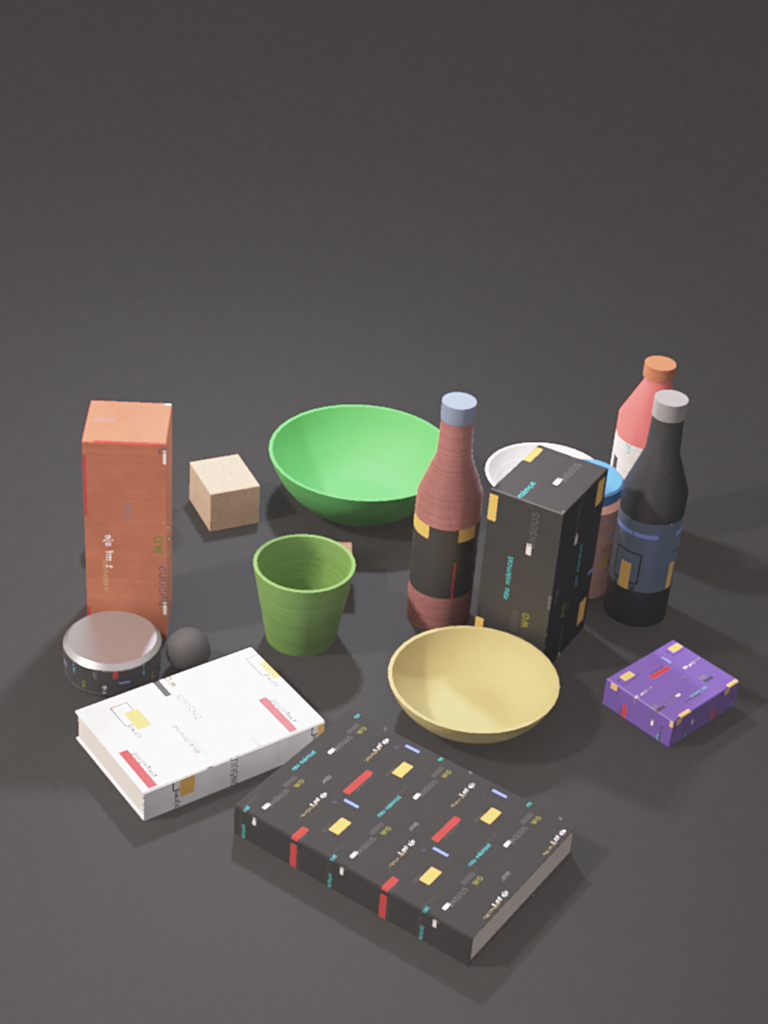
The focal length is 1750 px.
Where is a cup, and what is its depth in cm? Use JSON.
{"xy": [299, 610], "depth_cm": 154.0}
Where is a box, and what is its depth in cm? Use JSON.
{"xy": [129, 509], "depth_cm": 150.8}
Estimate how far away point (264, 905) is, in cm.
132.0
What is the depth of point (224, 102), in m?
2.764
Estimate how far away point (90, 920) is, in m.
1.296
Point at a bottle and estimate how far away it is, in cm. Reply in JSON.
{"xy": [650, 520], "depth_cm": 158.7}
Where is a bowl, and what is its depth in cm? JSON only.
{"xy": [473, 683], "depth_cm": 155.6}
